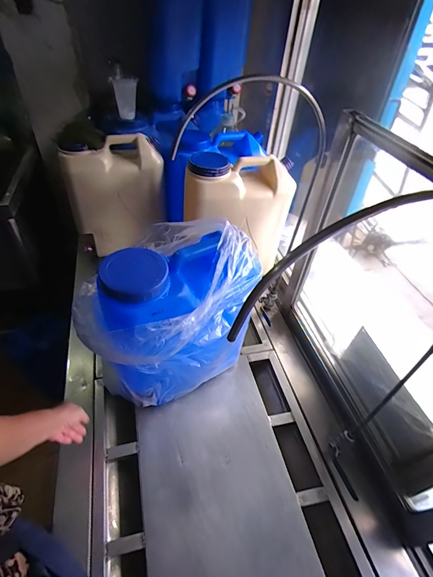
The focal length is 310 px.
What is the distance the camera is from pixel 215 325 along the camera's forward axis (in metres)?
0.578

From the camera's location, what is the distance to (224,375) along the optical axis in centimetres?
88.1

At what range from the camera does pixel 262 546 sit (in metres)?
0.617

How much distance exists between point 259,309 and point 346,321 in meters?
0.459

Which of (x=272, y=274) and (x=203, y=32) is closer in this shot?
(x=272, y=274)

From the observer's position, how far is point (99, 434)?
30.01 inches

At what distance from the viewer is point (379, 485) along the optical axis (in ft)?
2.483

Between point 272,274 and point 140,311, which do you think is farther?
point 140,311

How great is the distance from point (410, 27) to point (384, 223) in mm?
1285

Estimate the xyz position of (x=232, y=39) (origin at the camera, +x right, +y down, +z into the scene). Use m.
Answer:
(0.058, -0.927, 1.157)

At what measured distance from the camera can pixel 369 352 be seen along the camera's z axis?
77.7 centimetres

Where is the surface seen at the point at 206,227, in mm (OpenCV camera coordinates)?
(-24, -135, 684)

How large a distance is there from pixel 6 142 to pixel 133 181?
0.872 meters

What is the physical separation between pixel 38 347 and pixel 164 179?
917 millimetres

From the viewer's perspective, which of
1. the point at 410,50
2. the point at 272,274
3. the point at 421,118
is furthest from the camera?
the point at 421,118

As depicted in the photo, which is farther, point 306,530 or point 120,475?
point 120,475

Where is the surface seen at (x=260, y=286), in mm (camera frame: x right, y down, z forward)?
(38, -2, 281)

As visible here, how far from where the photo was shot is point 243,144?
1.110m

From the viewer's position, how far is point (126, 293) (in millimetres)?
503

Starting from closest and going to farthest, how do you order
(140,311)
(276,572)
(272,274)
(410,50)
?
(272,274) < (140,311) < (276,572) < (410,50)

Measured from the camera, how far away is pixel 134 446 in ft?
2.390

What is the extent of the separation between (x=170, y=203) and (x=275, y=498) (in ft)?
3.032

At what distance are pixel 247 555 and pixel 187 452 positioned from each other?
0.222 meters
